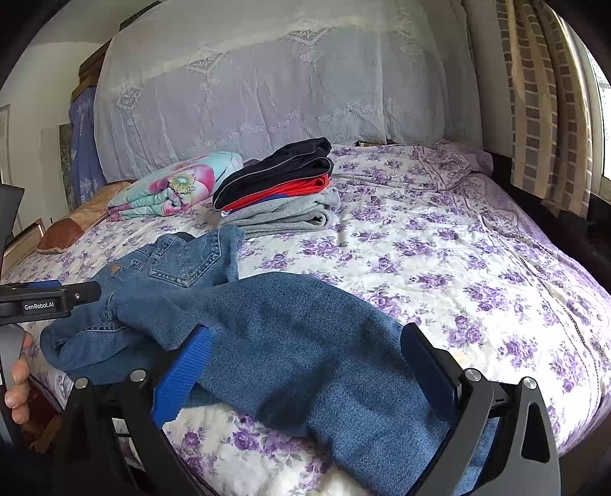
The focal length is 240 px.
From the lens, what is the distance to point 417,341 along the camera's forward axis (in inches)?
3.56

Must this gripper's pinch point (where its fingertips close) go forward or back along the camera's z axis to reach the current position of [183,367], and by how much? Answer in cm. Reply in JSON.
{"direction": "back", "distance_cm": 5.1}

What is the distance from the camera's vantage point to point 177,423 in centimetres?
14.3

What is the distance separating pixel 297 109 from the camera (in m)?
0.78

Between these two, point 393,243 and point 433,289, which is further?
point 393,243

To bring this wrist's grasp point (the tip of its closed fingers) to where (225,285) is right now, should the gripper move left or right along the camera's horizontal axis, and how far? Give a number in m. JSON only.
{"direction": "left", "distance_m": 0.073}

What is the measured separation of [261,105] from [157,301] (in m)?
0.89

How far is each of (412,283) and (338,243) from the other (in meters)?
0.16

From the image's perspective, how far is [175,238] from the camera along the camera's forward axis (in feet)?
1.20

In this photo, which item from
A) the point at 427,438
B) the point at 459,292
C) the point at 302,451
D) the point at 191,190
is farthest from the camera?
the point at 191,190

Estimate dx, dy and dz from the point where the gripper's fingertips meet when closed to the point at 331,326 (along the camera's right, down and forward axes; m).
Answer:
(0.017, 0.012, 0.036)

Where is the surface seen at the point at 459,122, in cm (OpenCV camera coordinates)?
(61.2, -55.2, 67.3)

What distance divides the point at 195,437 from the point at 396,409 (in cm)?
15.7

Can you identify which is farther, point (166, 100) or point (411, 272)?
point (166, 100)

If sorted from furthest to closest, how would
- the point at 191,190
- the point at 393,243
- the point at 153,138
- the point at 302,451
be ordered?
1. the point at 153,138
2. the point at 191,190
3. the point at 393,243
4. the point at 302,451

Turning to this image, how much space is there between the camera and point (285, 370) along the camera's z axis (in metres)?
0.16

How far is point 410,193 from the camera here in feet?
2.01

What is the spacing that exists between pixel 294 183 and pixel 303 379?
1.230 feet

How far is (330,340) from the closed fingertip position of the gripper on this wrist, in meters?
0.04

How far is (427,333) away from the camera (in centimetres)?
21.6

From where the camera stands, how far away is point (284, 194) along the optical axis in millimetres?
445

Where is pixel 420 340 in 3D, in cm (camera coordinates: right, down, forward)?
(4.9, 3.5, 8.9)

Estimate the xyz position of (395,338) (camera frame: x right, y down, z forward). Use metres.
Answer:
(0.059, 0.052, 0.144)

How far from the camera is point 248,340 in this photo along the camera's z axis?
0.575 feet

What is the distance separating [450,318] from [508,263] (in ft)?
0.69

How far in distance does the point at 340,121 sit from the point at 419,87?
353mm
